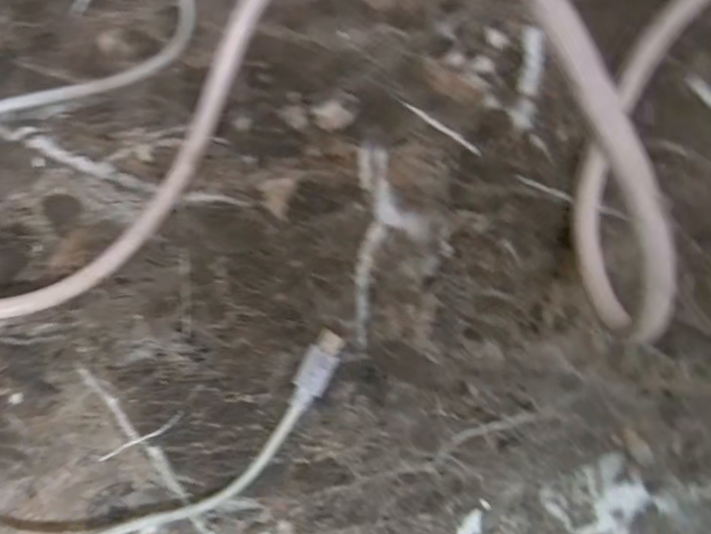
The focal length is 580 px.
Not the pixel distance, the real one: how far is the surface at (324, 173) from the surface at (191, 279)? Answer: 2.5 in
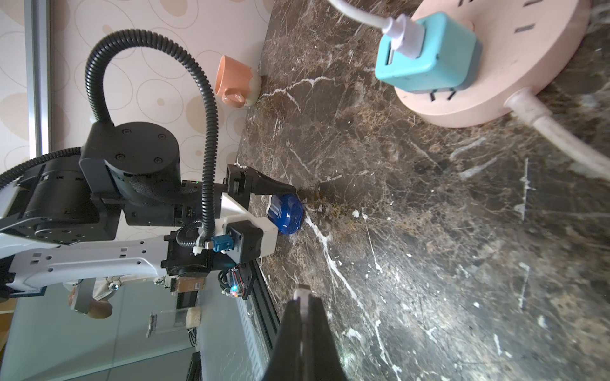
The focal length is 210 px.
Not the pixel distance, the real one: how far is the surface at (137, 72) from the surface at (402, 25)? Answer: 26.0 in
